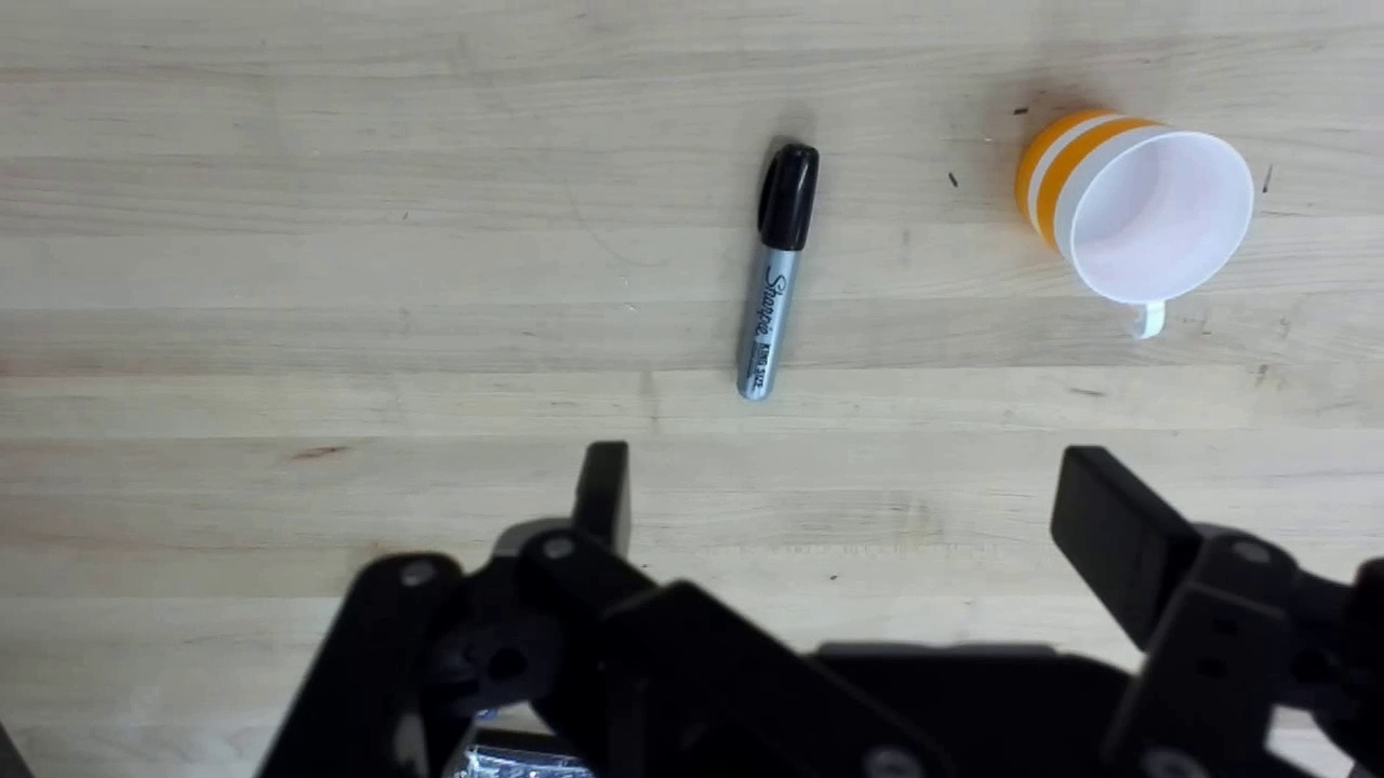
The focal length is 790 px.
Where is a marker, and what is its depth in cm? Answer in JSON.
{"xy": [790, 179], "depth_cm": 38.5}
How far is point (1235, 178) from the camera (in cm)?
32.6
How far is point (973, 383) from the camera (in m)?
0.457
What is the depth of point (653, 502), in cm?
50.0
